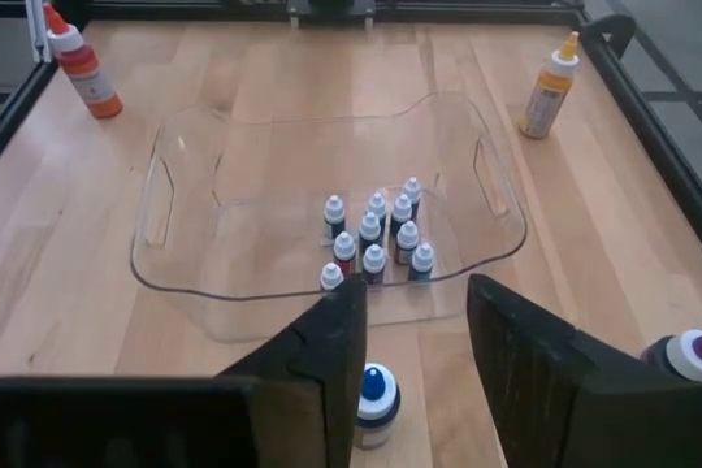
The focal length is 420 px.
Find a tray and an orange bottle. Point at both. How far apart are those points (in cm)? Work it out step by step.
Tray: pixel (232, 252), depth ~ 38.5 cm
Orange bottle: pixel (76, 53), depth ~ 42.6 cm
Difference in the image plane ~ 26.5 cm
Depth difference = 42.6 - 38.5 = 4.1 cm
Total distance = sqrt(difference in the image plane**2 + depth difference**2) = sqrt(26.5**2 + 4.1**2) = 26.8 cm
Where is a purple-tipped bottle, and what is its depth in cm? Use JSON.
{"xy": [690, 355], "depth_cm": 25.3}
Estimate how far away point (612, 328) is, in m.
0.357
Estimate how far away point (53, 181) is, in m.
0.427
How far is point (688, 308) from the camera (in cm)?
37.2
